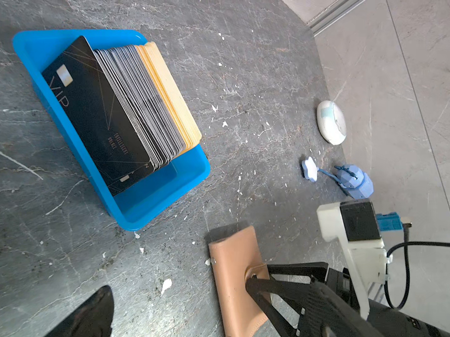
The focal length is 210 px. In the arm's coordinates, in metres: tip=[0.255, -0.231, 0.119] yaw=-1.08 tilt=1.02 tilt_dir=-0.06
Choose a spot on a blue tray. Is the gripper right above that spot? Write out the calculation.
Blue tray: at (137, 205)
Spot straight below the gripper: (125, 283)
Gap right in the image ≈ 0.001 m
Gap up in the image ≈ 0.061 m
Image right, in the arm's axes = (cos(yaw), sin(yaw)) = (cos(-1.08), sin(-1.08)) = (0.471, -0.882)
Image up, in the arm's axes = (-sin(yaw), cos(yaw)) = (0.882, 0.471)
Move = gap right * image right + gap up * image up = 0.001 * (0.471, -0.882) + 0.061 * (0.882, 0.471) = (0.054, 0.028) m
Goal = tip + move = (0.255, -0.231) + (0.054, 0.028) = (0.309, -0.203) m
Length of the move = sqrt(0.054^2 + 0.028^2) = 0.061 m
Lined up (within 0.02 m)? 0.061 >= 0.02, so no
